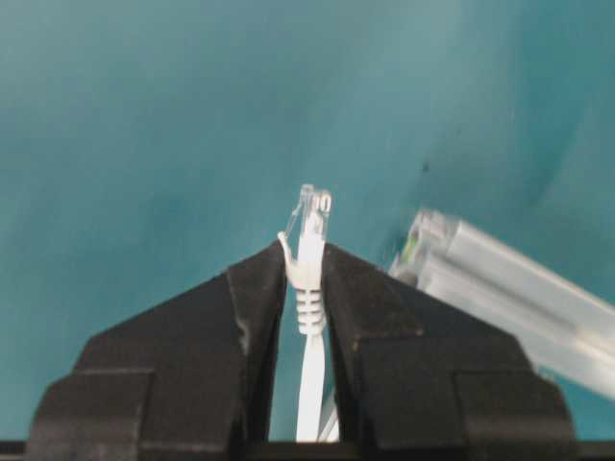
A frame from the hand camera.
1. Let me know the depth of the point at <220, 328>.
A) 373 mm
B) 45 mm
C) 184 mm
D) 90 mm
D
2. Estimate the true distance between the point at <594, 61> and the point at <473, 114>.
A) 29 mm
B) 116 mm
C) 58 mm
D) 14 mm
C
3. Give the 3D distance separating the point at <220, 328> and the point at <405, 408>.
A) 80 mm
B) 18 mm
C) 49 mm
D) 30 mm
D
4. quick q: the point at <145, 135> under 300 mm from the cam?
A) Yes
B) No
A
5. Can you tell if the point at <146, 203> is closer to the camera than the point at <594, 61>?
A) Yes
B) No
A
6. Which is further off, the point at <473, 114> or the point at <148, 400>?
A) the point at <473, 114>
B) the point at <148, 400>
A
